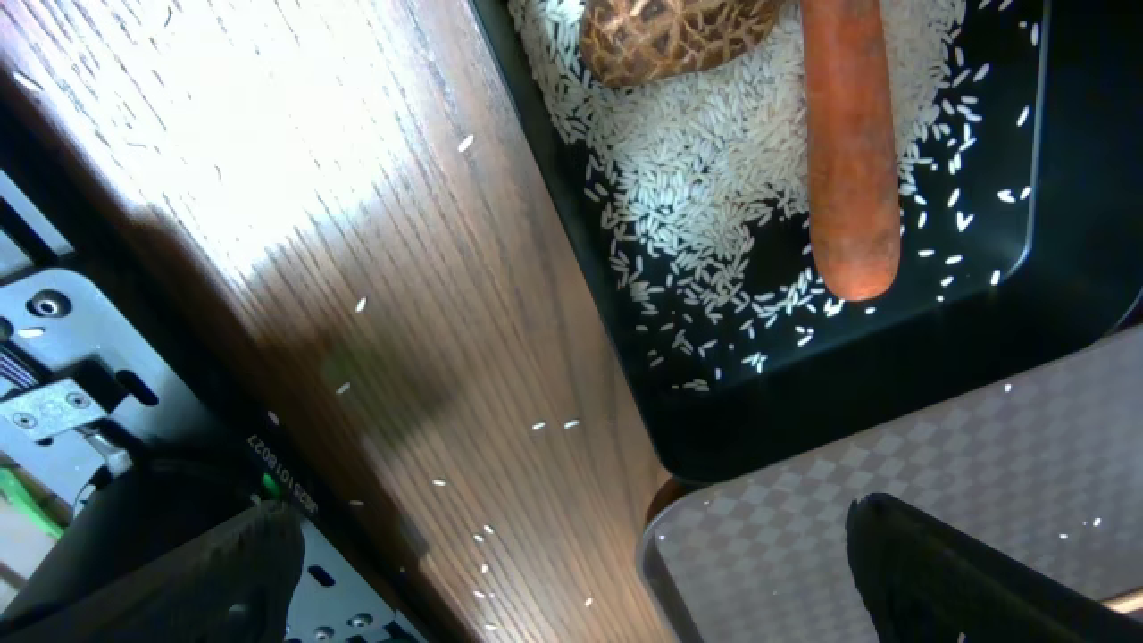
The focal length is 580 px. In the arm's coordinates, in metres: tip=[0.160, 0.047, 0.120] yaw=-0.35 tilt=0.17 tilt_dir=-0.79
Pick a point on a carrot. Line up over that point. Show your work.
Carrot: pixel (854, 220)
Going straight down, the gripper lands at: (517, 231)
Offset right in the picture ~ 0.109 m
Offset up in the picture ~ 0.011 m
Picture right, in the arm's axes = (cos(yaw), sin(yaw)) = (cos(-0.35), sin(-0.35)) = (0.939, -0.343)
Picture up, in the arm's axes = (-sin(yaw), cos(yaw)) = (0.343, 0.939)
Move = offset right * picture right + offset up * picture up = 0.109 * (0.939, -0.343) + 0.011 * (0.343, 0.939) = (0.106, -0.027) m
New position = tip + move = (0.160, 0.047) + (0.106, -0.027) = (0.266, 0.020) m
Length of the move = sqrt(0.106**2 + (-0.027)**2) = 0.109 m
Lined up before moving (within 0.02 m)? 0.109 >= 0.02, so no
